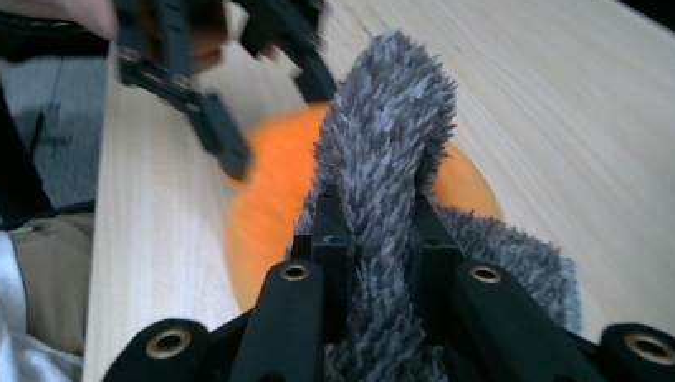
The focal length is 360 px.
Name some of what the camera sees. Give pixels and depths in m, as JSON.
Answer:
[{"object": "grey fur", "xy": [387, 146], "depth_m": 0.085}, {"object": "orange plush", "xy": [263, 195], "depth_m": 0.126}]

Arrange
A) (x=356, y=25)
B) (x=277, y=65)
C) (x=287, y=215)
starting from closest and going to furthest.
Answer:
(x=287, y=215)
(x=277, y=65)
(x=356, y=25)

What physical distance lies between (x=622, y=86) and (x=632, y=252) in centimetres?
19.9

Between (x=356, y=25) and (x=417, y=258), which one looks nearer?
(x=417, y=258)

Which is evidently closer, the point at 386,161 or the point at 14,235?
the point at 386,161

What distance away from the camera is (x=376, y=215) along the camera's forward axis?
0.080 metres

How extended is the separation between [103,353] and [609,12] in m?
0.609

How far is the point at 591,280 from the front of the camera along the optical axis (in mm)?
223

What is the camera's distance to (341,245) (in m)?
0.072

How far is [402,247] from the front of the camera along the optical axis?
0.078 m

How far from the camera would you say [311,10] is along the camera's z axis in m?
0.186

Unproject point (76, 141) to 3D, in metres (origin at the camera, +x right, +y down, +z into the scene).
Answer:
(-0.866, -0.165, 1.172)

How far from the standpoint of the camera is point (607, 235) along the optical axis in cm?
24.3

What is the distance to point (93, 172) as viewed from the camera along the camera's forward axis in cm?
109.2

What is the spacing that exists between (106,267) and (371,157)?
20.4 centimetres

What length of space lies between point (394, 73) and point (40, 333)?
0.330 metres

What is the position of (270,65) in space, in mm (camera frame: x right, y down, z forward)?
(-66, -123, 349)

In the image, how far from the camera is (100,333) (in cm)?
19.2
